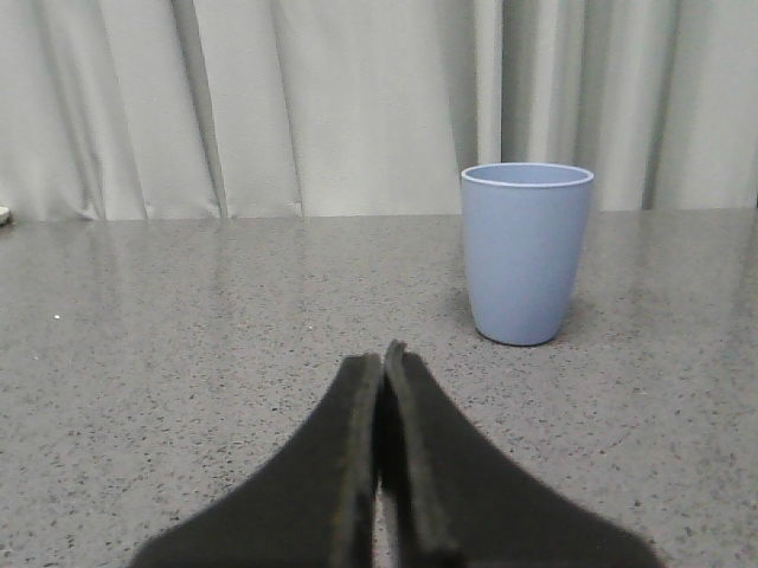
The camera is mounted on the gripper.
Next: overall length of the matte pale blue tapered cup located at <525, 210>. In inches, please. A rough figure will do.

5 in

Give me the width of the matte pale blue tapered cup located at <525, 210>, please. In inches, please. A rough figure will do.

3 in

Please tell me the depth of the matte pale blue tapered cup located at <525, 210> as seen from the camera. In inches, please. A rough figure will do.

13 in

